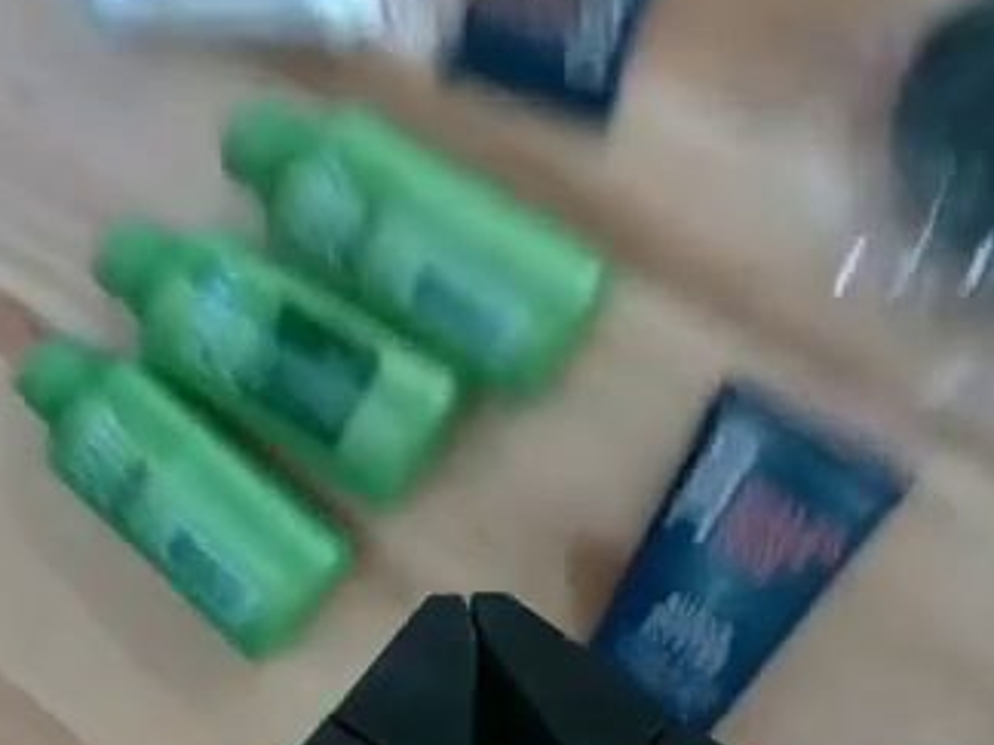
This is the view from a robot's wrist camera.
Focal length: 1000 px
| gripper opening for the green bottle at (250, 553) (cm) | 3.4 |
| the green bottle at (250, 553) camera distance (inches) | 9.3 |
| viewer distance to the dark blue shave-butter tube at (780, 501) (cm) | 21.5 |
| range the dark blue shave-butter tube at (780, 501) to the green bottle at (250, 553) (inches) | 4.7 |
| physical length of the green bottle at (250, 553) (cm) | 9.7 |
